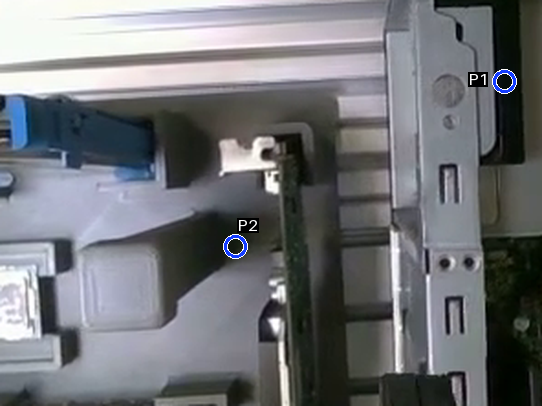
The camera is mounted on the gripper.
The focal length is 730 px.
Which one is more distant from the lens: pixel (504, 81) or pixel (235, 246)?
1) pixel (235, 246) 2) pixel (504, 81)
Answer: 1)
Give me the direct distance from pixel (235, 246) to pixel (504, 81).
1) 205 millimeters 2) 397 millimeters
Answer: 1)
